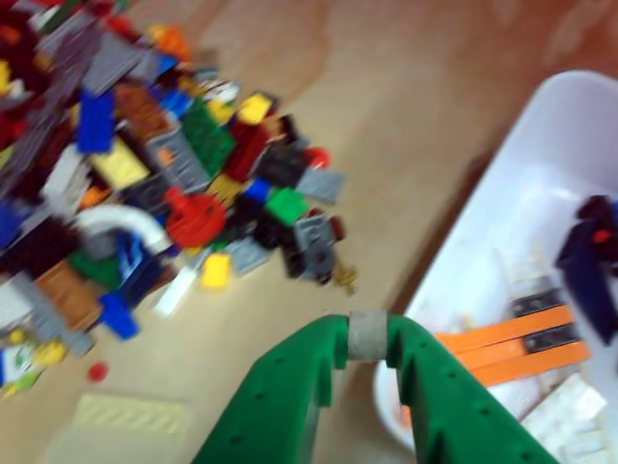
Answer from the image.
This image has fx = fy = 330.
the camera and point (x=567, y=216) more than 14 centimetres apart? Yes or no?
Answer: yes
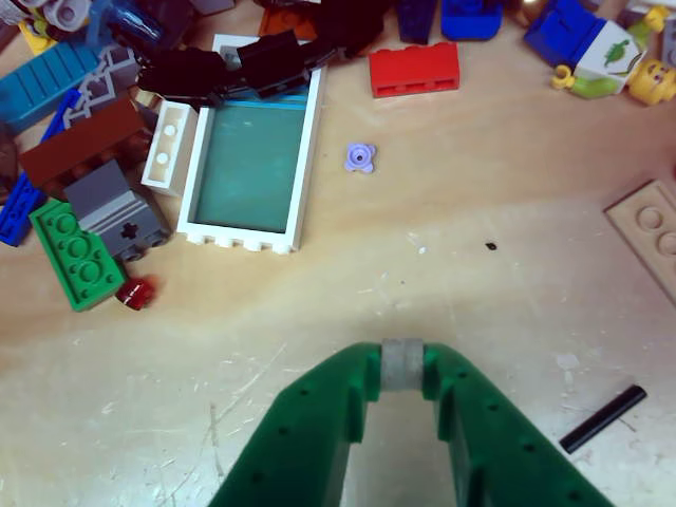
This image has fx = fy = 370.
the camera and the grey block at (x=114, y=207) more than 5.7 centimetres apart? Yes or no?
Answer: yes
